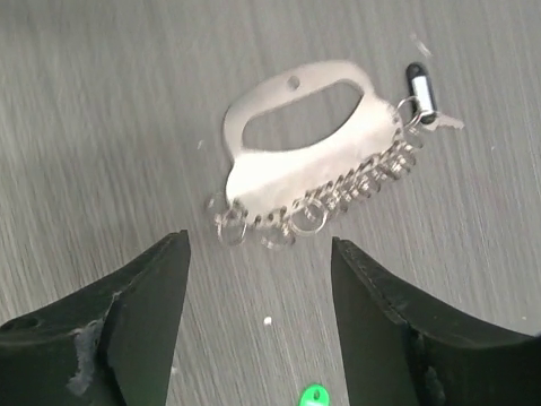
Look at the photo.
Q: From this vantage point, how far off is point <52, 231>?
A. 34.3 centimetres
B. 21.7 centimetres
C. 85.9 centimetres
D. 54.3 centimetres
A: B
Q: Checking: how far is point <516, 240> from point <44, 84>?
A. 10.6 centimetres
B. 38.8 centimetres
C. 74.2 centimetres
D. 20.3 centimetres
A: B
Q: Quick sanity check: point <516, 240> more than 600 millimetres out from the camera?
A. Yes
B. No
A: B
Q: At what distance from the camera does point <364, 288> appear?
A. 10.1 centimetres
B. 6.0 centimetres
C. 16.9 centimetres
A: A
